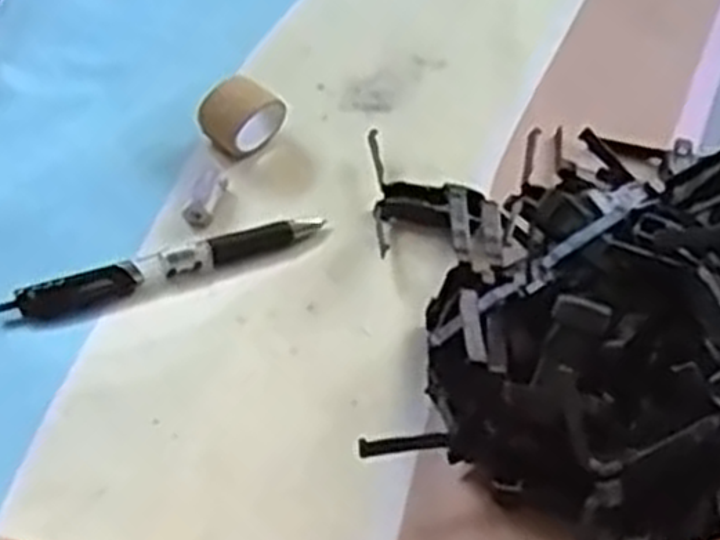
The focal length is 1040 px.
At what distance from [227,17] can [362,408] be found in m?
0.272

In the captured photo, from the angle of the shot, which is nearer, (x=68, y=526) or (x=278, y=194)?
(x=68, y=526)

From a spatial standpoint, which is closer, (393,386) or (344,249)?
(393,386)

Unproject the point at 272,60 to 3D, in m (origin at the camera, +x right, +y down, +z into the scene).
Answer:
(-0.049, -0.114, 0.563)

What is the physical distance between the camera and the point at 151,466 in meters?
0.385

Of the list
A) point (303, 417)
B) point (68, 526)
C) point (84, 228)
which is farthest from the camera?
point (84, 228)

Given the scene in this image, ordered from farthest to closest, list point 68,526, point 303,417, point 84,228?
point 84,228, point 303,417, point 68,526

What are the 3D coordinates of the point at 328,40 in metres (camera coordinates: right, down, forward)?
(-0.020, -0.127, 0.581)

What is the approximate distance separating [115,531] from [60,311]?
0.357ft

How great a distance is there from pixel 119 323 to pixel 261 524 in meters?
0.108

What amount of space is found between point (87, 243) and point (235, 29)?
0.178 meters

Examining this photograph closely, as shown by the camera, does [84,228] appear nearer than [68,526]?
No

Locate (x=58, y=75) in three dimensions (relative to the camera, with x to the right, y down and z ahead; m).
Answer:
(-0.158, -0.101, 0.529)

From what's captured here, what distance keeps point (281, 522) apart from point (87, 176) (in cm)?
20.0

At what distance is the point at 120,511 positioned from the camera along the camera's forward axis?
14.58 inches

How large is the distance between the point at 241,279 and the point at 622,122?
0.744 ft

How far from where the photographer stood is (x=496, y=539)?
0.379 meters

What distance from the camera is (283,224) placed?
471 millimetres

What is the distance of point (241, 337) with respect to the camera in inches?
16.95

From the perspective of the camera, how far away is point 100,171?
0.488m

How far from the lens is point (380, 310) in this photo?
1.471 ft

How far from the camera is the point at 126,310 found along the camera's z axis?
434 mm

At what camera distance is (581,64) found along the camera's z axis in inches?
23.15
